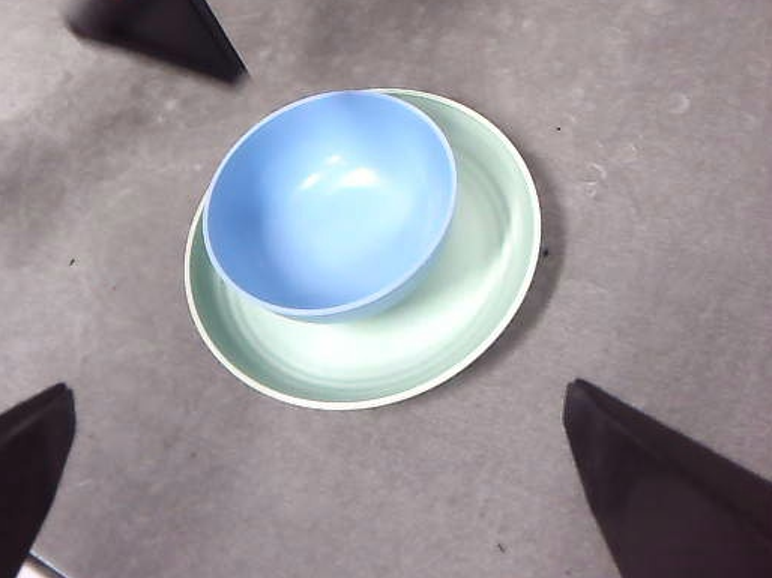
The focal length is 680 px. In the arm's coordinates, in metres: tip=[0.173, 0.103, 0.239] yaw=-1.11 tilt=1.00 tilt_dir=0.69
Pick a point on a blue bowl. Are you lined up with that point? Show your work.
Blue bowl: at (329, 209)
Where the gripper would land, going straight down: (484, 575)
Error right in the picture ~ -0.065 m
Error up in the picture ~ 0.201 m
Picture right, in the arm's axes = (cos(yaw), sin(yaw)) = (cos(-1.11), sin(-1.11)) = (0.445, -0.896)
Picture up, in the arm's axes = (-sin(yaw), cos(yaw)) = (0.896, 0.445)
Move = error right * picture right + error up * picture up = -0.065 * (0.445, -0.896) + 0.201 * (0.896, 0.445) = (0.151, 0.148) m
Goal = tip + move = (0.173, 0.103) + (0.151, 0.148) = (0.324, 0.251) m
Distance to move = sqrt(0.151**2 + 0.148**2) = 0.211 m
Lined up (within 0.02 m)? 0.211 >= 0.02, so no
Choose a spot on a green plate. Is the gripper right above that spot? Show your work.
Green plate: at (379, 359)
Where the gripper would land, going straight down: (484, 575)
Error right in the picture ~ -0.041 m
Error up in the picture ~ 0.102 m
Picture right, in the arm's axes = (cos(yaw), sin(yaw)) = (cos(-1.11), sin(-1.11)) = (0.445, -0.896)
Picture up, in the arm's axes = (-sin(yaw), cos(yaw)) = (0.896, 0.445)
Move = error right * picture right + error up * picture up = -0.041 * (0.445, -0.896) + 0.102 * (0.896, 0.445) = (0.073, 0.082) m
Goal = tip + move = (0.173, 0.103) + (0.073, 0.082) = (0.246, 0.185) m
Distance to move = sqrt(0.073**2 + 0.082**2) = 0.110 m
Lined up (within 0.02 m)? 0.110 >= 0.02, so no
